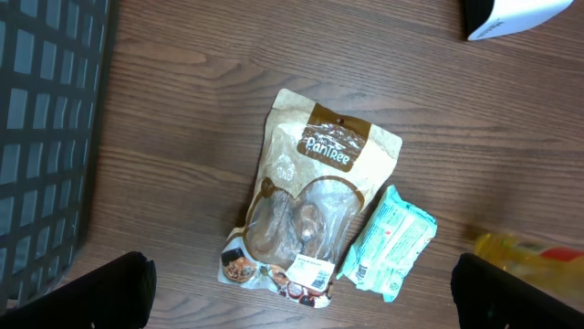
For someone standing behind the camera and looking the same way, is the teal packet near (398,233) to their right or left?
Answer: right
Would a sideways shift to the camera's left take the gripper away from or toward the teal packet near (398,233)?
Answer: away from
